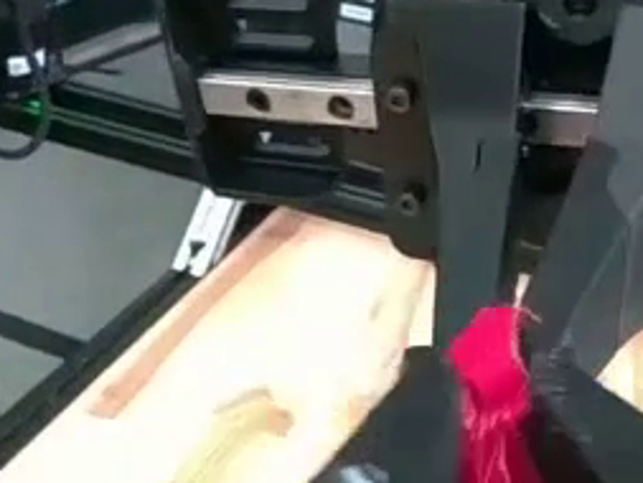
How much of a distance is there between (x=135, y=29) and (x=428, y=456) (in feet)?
12.493

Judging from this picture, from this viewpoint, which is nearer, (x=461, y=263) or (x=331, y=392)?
(x=461, y=263)

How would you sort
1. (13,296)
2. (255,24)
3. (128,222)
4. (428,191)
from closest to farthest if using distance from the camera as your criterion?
(428,191) < (255,24) < (13,296) < (128,222)

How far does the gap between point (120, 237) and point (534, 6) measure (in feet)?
7.067

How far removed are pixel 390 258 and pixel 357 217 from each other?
4.6cm

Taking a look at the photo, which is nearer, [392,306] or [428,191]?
[428,191]

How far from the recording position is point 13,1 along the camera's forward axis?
0.604 meters

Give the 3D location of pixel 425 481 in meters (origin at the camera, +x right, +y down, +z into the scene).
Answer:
(0.009, 0.020, 0.070)

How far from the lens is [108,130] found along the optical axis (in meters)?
0.634

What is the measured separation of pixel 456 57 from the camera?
0.479 ft

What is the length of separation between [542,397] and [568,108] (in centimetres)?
8.4

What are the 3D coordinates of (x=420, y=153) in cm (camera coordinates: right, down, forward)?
(2.0, -1.7, 16.4)

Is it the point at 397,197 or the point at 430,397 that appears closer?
the point at 430,397

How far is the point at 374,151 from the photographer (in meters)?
0.192

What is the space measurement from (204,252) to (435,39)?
0.377 meters

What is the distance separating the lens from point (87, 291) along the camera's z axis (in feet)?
6.578

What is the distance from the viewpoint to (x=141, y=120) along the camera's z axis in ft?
2.125

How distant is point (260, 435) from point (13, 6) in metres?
0.381

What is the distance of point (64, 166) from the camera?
2583mm

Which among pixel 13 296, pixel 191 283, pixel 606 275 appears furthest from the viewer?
pixel 13 296

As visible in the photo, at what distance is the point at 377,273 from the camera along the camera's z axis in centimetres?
52.6

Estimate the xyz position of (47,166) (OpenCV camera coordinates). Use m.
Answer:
(-0.798, -0.222, 2.572)

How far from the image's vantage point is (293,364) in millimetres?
436
